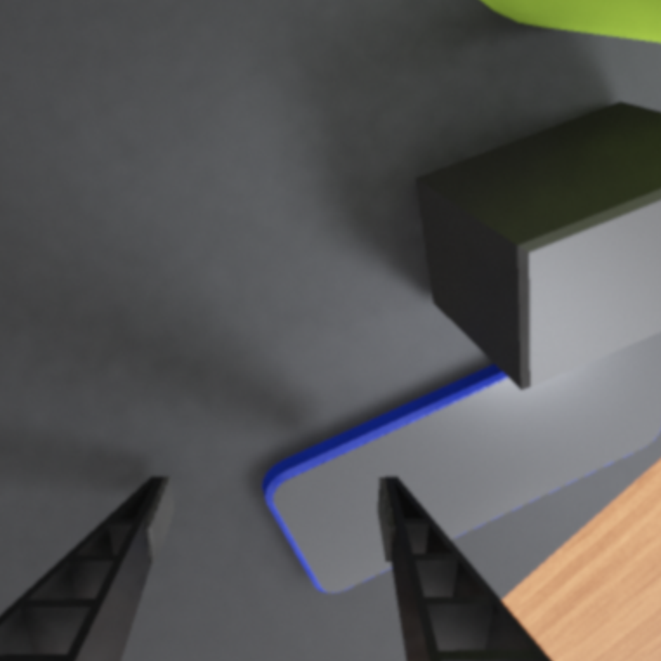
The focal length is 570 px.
1. Is the camera more than 30 centimeters away from the phone at pixel <467, 455>? (yes/no)
no
2. Depth of the surface at <429, 313> from the viewer?
17.1 centimeters
3. Would the surface at <353, 439> be more than 7 centimeters from the camera in this shot? (yes/no)
yes
4. Depth estimate for the block at pixel <592, 235>, please.
11.2 centimeters
5. Between the phone at pixel <467, 455> and the block at pixel <592, 235>, what's the distance?
10.4 centimeters
6. camera to the surface at <432, 380> distance pls
18.5 centimeters
